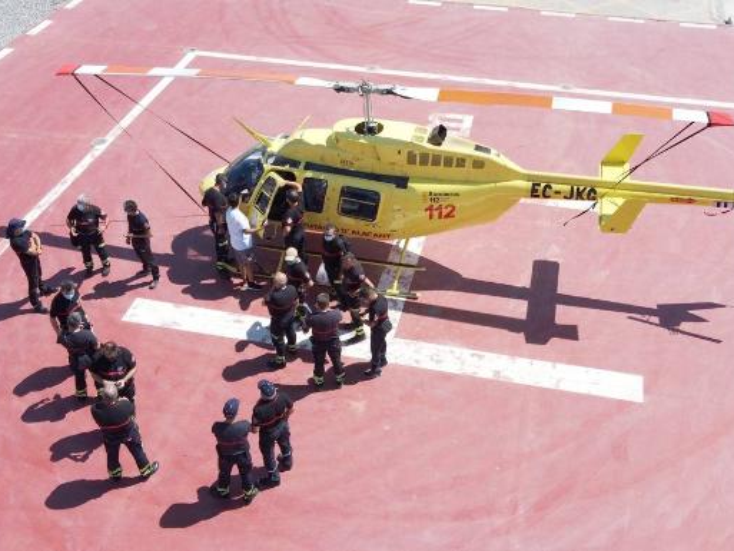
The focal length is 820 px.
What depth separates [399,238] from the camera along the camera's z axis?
14385 millimetres

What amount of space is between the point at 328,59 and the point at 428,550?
14.6 metres

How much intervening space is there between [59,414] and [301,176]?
552 centimetres

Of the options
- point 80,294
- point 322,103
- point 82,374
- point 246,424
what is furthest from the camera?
point 322,103

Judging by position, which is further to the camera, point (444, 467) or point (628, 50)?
point (628, 50)

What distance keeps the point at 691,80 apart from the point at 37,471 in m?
17.6

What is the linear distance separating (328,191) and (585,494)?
6.44 meters

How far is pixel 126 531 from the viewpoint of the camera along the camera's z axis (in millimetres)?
10733

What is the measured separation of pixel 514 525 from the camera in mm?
10846

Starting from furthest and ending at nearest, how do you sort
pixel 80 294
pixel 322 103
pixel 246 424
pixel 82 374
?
pixel 322 103 > pixel 80 294 > pixel 82 374 > pixel 246 424

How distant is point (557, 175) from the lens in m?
13.8

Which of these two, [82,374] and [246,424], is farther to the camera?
[82,374]

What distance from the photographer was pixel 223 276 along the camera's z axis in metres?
14.8

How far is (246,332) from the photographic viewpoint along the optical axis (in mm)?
13698

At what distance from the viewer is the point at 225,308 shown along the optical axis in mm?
14203

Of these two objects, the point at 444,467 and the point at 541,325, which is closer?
the point at 444,467

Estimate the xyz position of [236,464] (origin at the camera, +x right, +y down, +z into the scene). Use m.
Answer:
(-1.68, 2.44, 10.55)

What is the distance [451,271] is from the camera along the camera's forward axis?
1503 centimetres

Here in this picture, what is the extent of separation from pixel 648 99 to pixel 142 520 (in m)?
15.4

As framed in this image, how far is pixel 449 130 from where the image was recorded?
18.9 meters

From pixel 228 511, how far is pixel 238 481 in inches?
18.4

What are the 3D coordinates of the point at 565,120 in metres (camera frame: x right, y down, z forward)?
(4.62, -3.59, 19.11)

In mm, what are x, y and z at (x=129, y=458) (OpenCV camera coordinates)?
(-3393, 2616, 11611)
